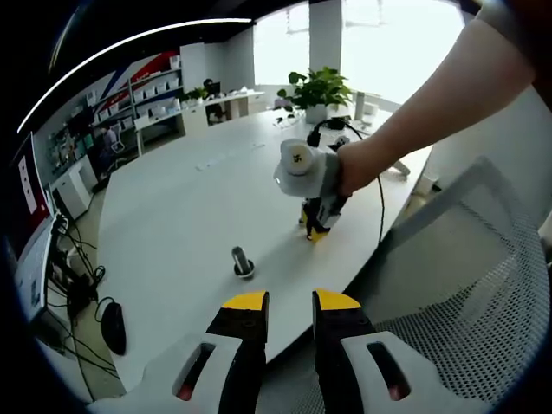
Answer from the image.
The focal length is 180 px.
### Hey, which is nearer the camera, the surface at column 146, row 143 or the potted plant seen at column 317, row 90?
That's the potted plant seen at column 317, row 90.

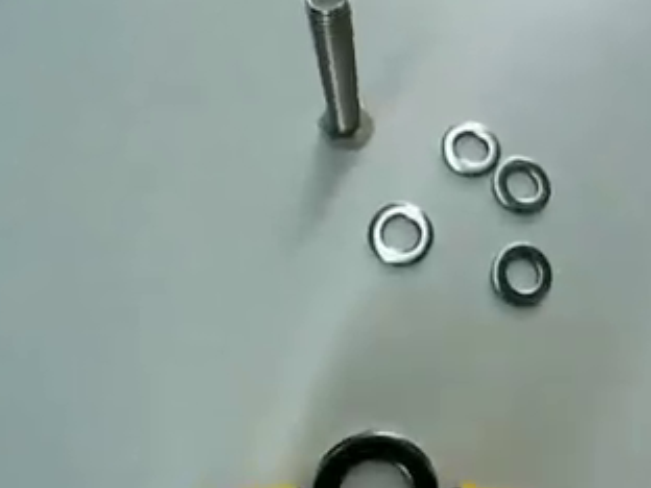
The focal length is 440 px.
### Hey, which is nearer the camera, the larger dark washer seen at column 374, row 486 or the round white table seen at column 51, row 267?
That's the larger dark washer.

